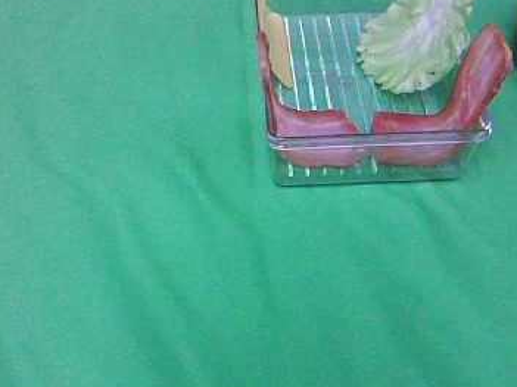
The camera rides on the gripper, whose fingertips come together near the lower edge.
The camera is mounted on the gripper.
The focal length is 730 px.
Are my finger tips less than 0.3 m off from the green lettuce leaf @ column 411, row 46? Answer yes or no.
No
